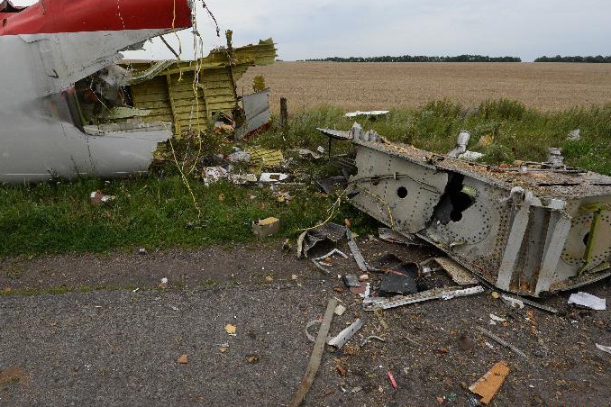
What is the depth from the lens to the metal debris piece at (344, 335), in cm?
355.7
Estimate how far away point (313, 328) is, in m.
3.682
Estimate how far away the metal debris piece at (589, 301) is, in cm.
409.4
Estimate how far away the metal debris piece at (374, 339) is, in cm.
354.3
